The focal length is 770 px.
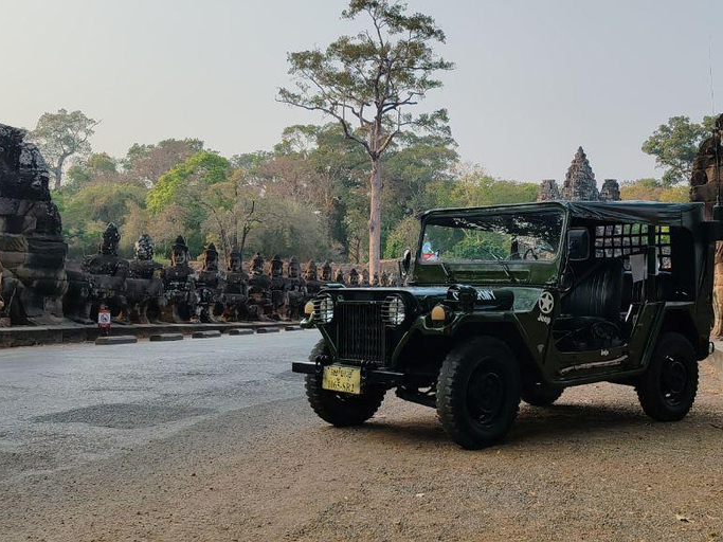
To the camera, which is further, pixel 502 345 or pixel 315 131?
pixel 315 131

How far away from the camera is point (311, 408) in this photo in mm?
7160

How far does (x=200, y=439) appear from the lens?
610cm

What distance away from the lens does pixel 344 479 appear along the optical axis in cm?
484

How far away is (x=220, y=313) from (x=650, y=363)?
63.3 ft

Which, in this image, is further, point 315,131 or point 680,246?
point 315,131

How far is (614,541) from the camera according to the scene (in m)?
3.63

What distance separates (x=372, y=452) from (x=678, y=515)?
2.26 metres

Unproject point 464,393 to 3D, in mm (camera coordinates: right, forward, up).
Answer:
(735, 5506, -875)

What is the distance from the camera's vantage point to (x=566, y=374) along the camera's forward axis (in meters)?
6.28

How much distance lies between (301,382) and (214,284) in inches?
584

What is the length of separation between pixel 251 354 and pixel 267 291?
13718 mm

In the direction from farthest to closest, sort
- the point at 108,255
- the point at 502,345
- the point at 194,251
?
the point at 194,251
the point at 108,255
the point at 502,345

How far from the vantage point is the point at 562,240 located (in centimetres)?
641

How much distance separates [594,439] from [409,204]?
187ft

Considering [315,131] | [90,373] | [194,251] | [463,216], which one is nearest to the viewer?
[463,216]

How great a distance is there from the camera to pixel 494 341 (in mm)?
5778

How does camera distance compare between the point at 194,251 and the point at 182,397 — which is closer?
the point at 182,397

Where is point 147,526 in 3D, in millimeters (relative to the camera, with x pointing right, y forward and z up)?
(-1087, 3922, -1300)

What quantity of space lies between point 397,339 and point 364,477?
1261 millimetres

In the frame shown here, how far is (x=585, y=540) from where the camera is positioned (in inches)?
144

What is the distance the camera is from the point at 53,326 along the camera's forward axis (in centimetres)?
1646

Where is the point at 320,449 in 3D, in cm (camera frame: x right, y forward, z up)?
(-31, 573, -133)
